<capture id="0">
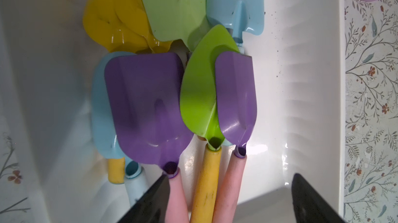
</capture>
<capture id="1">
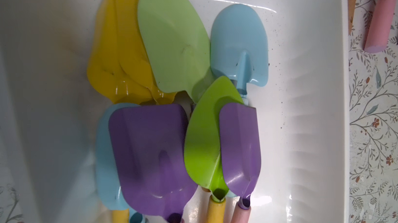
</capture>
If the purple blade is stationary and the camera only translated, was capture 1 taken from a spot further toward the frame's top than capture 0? Yes
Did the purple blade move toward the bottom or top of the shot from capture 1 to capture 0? Top
